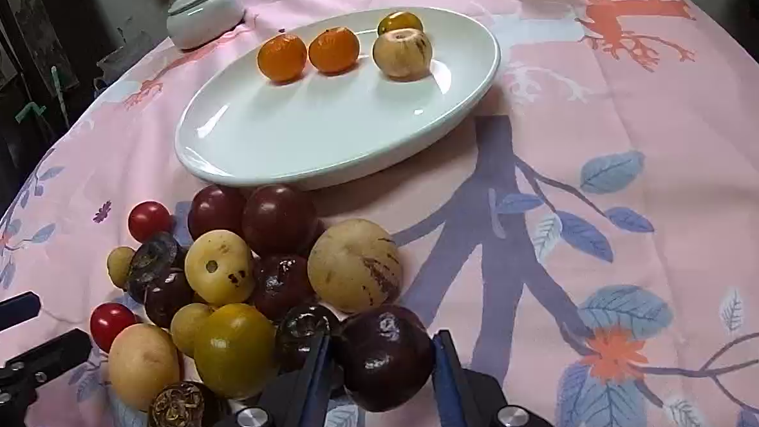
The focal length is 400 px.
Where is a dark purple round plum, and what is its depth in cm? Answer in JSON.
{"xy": [387, 359], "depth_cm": 10.5}
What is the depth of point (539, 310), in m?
0.16
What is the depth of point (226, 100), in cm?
32.6
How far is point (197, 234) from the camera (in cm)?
20.9
